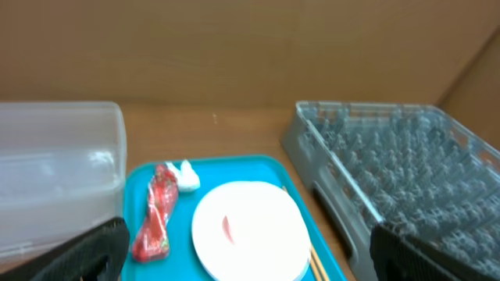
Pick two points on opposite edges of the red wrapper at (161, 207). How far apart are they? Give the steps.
True size ≈ 13.2 cm
Edges: (147, 261), (171, 171)
Size in pixels = √((171 − 147)² + (261 − 171)²) = 93 px
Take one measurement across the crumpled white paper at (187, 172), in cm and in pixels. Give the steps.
True size ≈ 3.3 cm
Edges: (176, 178), (194, 169)
Size in pixels = √((194 − 176)² + (178 − 169)²) = 20 px
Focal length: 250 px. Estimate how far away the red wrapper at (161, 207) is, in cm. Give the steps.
Depth = focal length × true size / size in pixels = 250 × 13.2 / 93 = 35.5 cm
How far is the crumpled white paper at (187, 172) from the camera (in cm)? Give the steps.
Depth = focal length × true size / size in pixels = 250 × 3.3 / 20 = 41.2 cm
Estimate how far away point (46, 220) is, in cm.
30.9
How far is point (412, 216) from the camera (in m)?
0.51
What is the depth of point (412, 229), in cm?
47.9
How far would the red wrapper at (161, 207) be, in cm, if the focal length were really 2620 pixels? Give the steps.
Depth = focal length × true size / size in pixels = 2620 × 13.2 / 93 = 371.9 cm
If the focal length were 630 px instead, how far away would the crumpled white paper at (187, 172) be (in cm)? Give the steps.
Depth = focal length × true size / size in pixels = 630 × 3.3 / 20 = 104.0 cm
